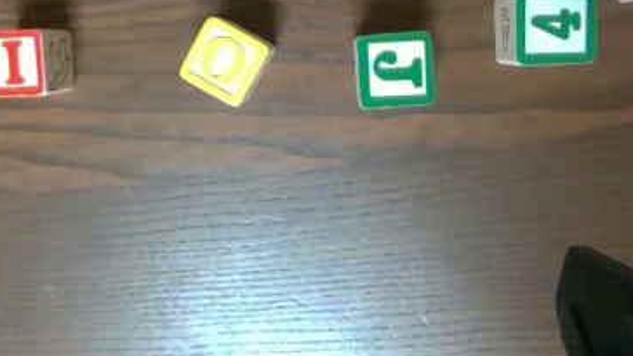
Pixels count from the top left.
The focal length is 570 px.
Using only one horizontal arrow key, which one, right or left, walks a crosshair from the yellow-faced cube at (230, 54) onto the green-faced cube at (546, 28)?

Right

To slide the green-faced cube at (546, 28) away from the yellow-faced cube at (230, 54), which way should I push it, left or right, from the camera's view?

Right

